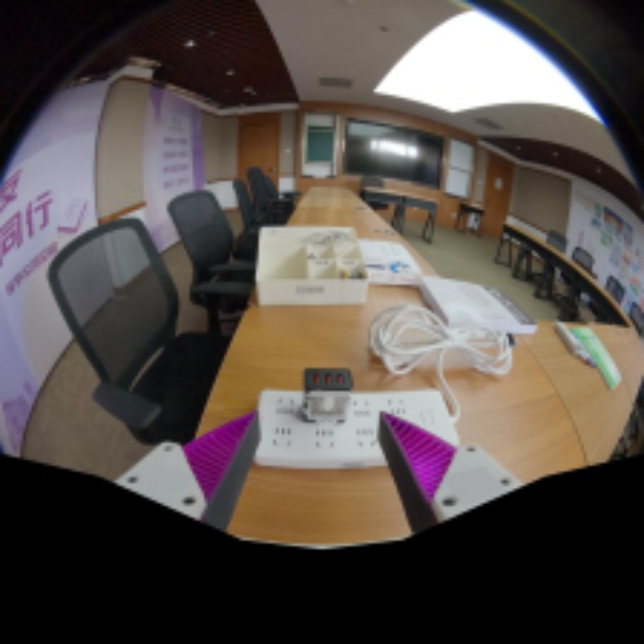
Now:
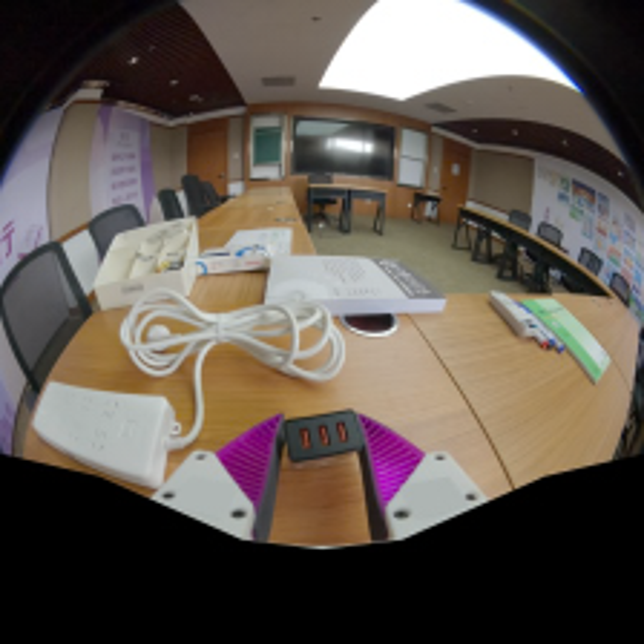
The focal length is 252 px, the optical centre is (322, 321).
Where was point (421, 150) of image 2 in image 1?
[467, 162]
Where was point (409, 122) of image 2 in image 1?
[458, 133]
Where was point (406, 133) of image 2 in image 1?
[455, 144]
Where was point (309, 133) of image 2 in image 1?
[359, 135]
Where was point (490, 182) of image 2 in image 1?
[530, 199]
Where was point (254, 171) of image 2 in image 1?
[306, 167]
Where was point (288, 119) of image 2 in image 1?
[341, 119]
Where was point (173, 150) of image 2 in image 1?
[224, 140]
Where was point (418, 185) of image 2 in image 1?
[463, 196]
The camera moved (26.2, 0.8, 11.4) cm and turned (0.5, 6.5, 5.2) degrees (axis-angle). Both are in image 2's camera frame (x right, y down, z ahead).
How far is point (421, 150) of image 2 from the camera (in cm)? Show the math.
In image 1: (467, 162)
Lens distortion: too large to triangulate
Estimated depth ≈ 458.4 cm
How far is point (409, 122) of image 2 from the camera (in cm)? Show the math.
In image 1: (458, 133)
Lens distortion: too large to triangulate
Estimated depth ≈ 411.5 cm
